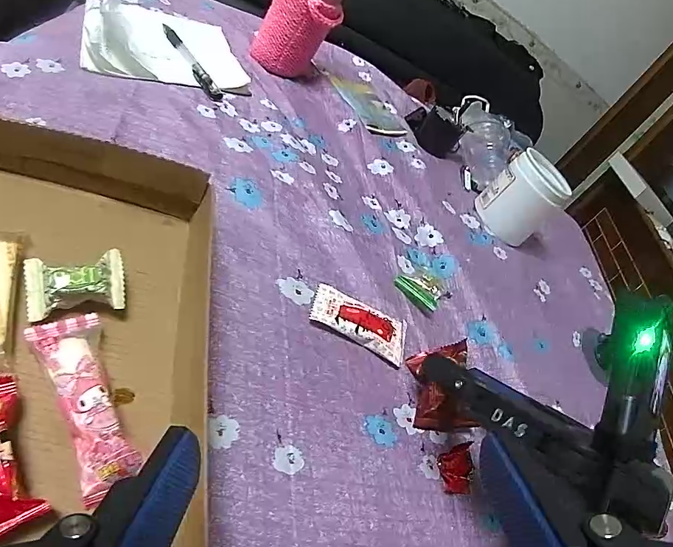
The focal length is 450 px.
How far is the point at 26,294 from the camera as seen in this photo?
0.193m

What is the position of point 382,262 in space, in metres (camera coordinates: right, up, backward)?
(0.038, 0.009, -0.373)

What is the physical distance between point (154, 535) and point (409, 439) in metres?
0.221

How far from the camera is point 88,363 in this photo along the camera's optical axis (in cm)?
17.6

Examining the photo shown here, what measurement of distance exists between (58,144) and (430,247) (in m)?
0.312

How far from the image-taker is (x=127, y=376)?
20.2 centimetres

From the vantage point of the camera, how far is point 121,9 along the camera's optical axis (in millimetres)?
411

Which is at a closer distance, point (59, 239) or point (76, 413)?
point (76, 413)

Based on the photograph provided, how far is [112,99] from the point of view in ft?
1.057

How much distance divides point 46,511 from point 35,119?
0.265 m

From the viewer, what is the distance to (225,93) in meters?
0.419

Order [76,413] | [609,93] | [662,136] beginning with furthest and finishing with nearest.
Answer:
[609,93] → [662,136] → [76,413]

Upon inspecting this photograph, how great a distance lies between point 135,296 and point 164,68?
27.1 cm

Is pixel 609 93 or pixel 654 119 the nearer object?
pixel 654 119

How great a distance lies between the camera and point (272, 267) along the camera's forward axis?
0.998ft

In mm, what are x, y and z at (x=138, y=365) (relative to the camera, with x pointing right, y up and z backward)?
(-100, -44, -209)

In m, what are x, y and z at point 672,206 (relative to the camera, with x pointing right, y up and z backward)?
(1.134, 0.255, -1.220)

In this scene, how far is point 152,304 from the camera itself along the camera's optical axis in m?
0.235

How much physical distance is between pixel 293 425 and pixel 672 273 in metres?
1.180

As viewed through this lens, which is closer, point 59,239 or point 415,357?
point 59,239

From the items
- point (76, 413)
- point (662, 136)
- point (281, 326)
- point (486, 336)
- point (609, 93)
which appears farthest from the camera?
point (609, 93)

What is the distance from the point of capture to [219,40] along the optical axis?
482 mm
